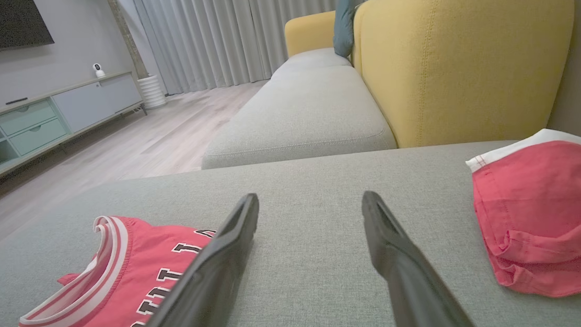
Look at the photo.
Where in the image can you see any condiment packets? I don't see any condiment packets in this image.
